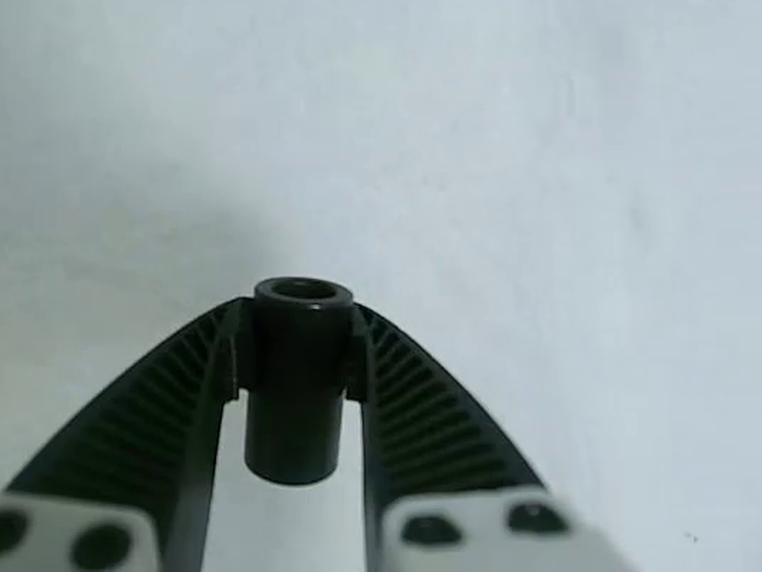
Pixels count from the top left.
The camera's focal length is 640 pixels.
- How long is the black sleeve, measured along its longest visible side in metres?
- Roughly 0.041 meters.
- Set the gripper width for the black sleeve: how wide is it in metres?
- The black sleeve: about 0.020 meters.
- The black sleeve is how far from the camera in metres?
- I'd estimate 0.122 meters.
